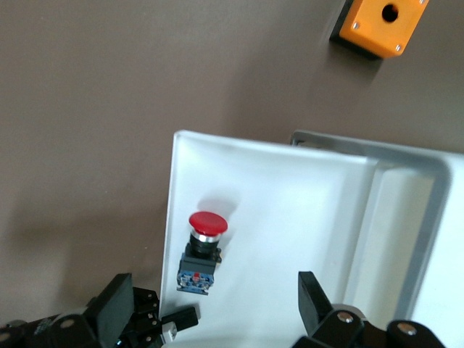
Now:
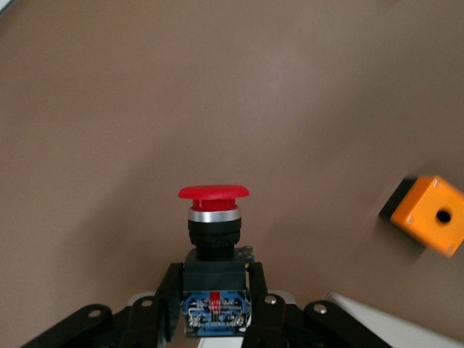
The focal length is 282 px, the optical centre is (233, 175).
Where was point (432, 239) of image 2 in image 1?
[381, 41]
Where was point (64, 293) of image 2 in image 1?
[43, 195]
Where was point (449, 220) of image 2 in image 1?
[395, 17]
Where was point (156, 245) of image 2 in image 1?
[113, 126]
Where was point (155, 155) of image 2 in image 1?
[78, 29]
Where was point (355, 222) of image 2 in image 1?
[307, 52]
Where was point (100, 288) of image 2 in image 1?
[75, 182]
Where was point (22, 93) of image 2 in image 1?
out of view
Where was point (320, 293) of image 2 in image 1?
[285, 134]
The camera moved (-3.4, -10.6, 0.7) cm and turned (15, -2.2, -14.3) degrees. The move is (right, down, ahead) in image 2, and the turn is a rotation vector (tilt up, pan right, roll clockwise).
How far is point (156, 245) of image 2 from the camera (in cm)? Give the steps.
Match in image 1: (113, 126)
Lens distortion: small
Corrected for the turn = (113, 126) rotated by (-15, 2.2, 14.3) degrees = (134, 174)
Disparity in y = 174 − 245 = -71 px
Pixels from centre = 174 − 175 = -1 px
Depth = (focal length × move down − pixels from centre × move ahead) ÷ disparity = (282 × (-10.6) − (-1) × 0.7) ÷ (-71) = (-2989.2 − (-0.7)) ÷ (-71) = -2988.5 ÷ (-71) = 42.1 cm
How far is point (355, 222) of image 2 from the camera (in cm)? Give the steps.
Match in image 1: (307, 52)
Lens distortion: small
Corrected for the turn = (307, 52) rotated by (-15, 2.2, 14.3) degrees = (331, 152)
Disparity in y = 152 − 222 = -70 px
Pixels from centre = 152 − 175 = -23 px
Depth = (focal length × move down − pixels from centre × move ahead) ÷ disparity = (282 × (-10.6) − (-23) × 0.7) ÷ (-70) = (-2989.2 − (-16.1)) ÷ (-70) = -2973.1 ÷ (-70) = 42.5 cm
